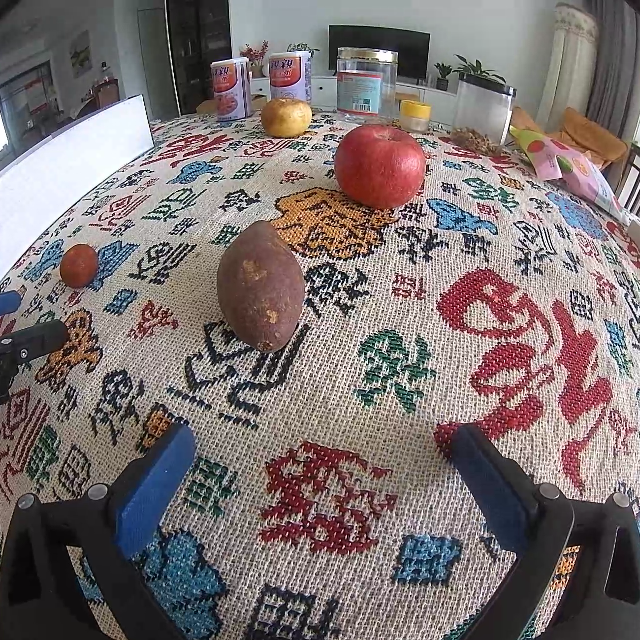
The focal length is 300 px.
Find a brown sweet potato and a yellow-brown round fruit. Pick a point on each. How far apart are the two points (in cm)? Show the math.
Brown sweet potato: at (261, 286), depth ≈ 10.6 cm
Yellow-brown round fruit: at (285, 116), depth ≈ 28.0 cm
Offset across the image ≈ 24.0 cm
Depth offset = 28.0 - 10.6 = 17.4 cm
Distance = √(offset across the image² + depth offset²) = √(24.0² + 17.4²) = 29.6 cm
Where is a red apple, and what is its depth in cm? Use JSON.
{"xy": [379, 165], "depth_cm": 16.6}
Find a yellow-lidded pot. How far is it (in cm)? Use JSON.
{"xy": [416, 115], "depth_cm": 32.4}
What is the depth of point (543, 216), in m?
0.219
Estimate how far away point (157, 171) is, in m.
0.274
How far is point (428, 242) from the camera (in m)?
0.170
